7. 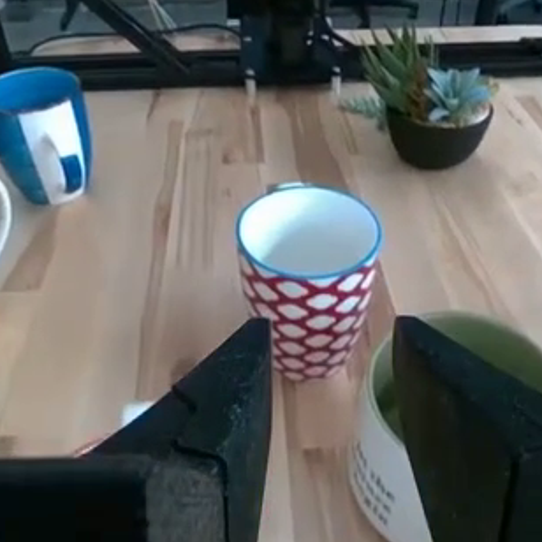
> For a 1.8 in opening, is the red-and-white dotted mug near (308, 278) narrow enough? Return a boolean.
false
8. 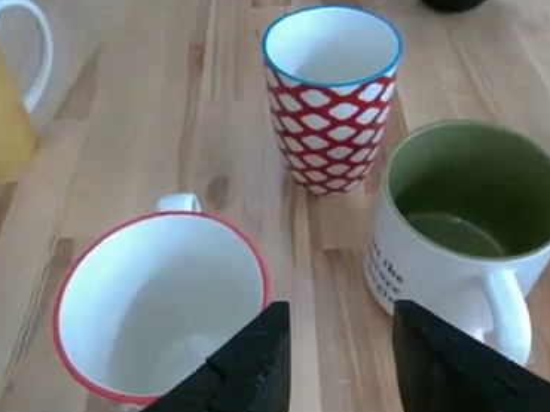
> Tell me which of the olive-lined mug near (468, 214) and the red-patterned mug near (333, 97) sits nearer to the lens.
red-patterned mug
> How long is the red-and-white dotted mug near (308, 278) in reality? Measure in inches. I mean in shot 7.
4.9
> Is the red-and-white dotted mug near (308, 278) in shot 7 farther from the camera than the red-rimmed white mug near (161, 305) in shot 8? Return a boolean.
true
